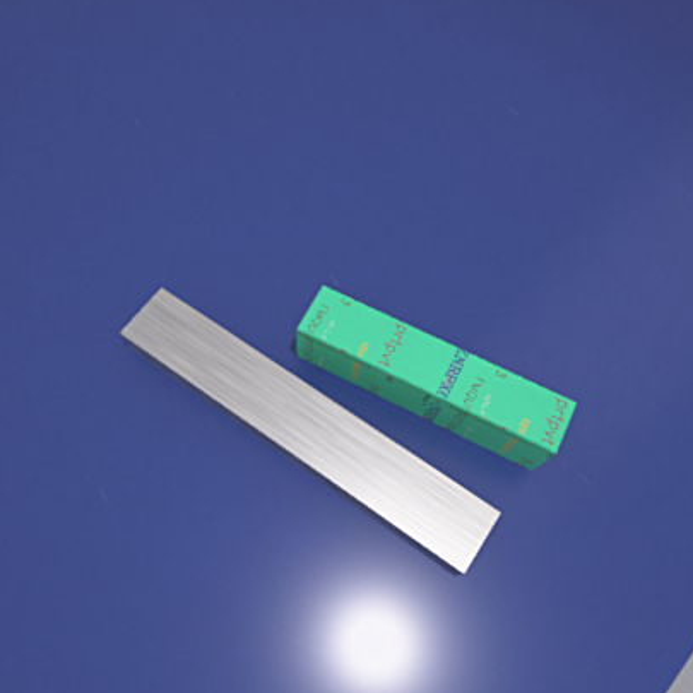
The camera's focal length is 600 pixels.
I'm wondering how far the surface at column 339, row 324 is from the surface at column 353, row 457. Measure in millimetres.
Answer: 63
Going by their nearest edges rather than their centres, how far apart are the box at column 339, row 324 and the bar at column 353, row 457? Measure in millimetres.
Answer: 15
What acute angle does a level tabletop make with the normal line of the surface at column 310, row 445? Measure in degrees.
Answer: 90
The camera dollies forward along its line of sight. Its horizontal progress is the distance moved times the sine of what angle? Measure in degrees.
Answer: 26
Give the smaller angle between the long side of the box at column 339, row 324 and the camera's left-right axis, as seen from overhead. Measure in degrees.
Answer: 27
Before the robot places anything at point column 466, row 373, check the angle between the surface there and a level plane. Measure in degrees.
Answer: 0
